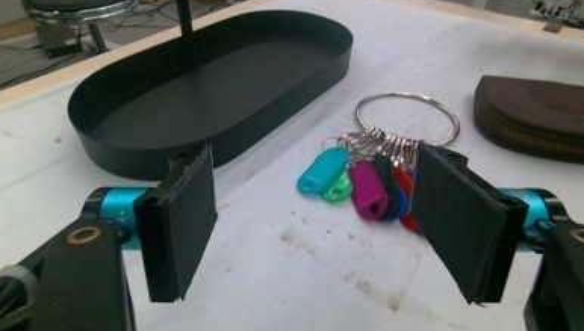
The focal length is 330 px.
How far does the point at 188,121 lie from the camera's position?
0.925ft

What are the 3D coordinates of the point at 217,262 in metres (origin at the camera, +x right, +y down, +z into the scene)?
(-0.043, 0.055, 0.186)

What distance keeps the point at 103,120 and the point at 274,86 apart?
0.520 feet

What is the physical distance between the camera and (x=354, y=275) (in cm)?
18.2

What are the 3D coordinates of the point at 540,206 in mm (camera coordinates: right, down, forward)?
(60, 10, 80)

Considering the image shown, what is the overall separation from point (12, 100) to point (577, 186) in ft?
1.60

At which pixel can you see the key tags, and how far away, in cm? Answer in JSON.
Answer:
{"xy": [356, 185], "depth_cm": 22.0}

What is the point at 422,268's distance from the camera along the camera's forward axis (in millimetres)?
187

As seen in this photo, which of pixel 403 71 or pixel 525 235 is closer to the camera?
pixel 525 235

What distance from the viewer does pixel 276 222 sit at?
0.681 feet

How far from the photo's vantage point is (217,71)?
1.142 ft

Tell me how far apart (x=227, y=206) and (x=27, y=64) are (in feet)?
6.72

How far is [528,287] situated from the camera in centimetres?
18.0

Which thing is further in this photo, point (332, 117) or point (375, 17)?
point (375, 17)

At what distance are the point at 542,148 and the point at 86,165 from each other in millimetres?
343

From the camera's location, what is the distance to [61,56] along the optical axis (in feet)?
5.71

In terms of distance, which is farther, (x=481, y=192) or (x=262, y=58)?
(x=262, y=58)

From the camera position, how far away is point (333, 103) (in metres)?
0.31
